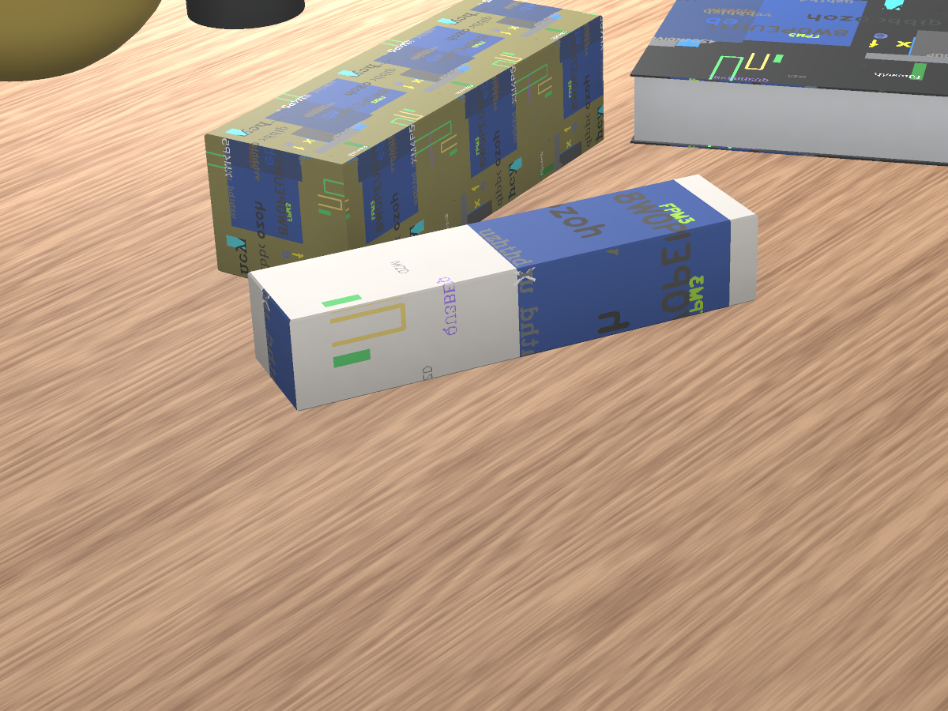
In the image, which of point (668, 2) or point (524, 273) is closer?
point (524, 273)

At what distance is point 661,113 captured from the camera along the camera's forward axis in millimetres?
991

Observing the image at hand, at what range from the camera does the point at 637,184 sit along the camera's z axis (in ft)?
3.140

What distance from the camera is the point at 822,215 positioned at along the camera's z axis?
920mm

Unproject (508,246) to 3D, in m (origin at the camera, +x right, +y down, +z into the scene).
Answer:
(0.013, -0.042, 0.815)

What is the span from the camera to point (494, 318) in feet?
2.631

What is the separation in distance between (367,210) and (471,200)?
7.7cm

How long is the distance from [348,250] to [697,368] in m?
0.139

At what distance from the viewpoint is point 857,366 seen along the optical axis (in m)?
0.798

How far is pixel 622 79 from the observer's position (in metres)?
1.075

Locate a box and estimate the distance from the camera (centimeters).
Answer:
(408,135), 86.4 centimeters

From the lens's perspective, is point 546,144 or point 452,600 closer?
point 452,600

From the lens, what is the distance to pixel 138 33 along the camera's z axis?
3.822 ft

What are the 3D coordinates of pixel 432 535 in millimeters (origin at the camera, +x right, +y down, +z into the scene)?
(-14, 59, 707)

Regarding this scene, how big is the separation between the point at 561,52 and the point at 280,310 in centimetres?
23.9

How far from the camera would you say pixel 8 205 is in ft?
3.160

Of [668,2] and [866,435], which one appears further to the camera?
[668,2]

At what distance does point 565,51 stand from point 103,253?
22.3 cm
